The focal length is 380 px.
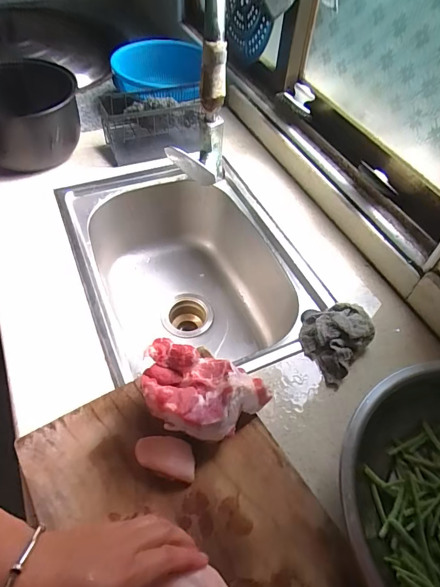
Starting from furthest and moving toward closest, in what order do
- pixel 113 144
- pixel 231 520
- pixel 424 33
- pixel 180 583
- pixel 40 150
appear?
pixel 113 144 > pixel 40 150 > pixel 424 33 > pixel 231 520 > pixel 180 583

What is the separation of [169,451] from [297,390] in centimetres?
19.5

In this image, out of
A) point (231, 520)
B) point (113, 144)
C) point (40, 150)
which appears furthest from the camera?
point (113, 144)

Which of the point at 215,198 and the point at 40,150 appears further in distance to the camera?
the point at 215,198

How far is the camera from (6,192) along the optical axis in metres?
0.734

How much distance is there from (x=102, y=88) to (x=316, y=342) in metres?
0.885

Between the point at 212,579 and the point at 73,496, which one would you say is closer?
the point at 212,579

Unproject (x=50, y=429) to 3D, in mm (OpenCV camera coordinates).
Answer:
(-183, 146, 413)

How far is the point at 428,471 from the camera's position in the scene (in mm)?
438

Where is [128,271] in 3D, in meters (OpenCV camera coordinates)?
(-0.200, -0.048, 0.839)

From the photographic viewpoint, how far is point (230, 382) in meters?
0.390

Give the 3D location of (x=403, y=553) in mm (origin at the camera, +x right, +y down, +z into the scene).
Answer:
(185, 263, 389)

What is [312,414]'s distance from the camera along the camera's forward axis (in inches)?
19.36

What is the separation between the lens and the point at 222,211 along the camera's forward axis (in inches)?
31.69

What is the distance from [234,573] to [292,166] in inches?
26.35

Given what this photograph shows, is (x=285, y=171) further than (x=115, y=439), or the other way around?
(x=285, y=171)

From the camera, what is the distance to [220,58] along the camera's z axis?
0.428m

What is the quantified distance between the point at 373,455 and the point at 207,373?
0.213 m

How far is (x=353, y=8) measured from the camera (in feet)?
2.122

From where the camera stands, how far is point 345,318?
1.759ft

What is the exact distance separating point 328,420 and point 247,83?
774mm

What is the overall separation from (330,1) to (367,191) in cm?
30.5

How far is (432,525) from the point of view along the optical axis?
0.395 meters
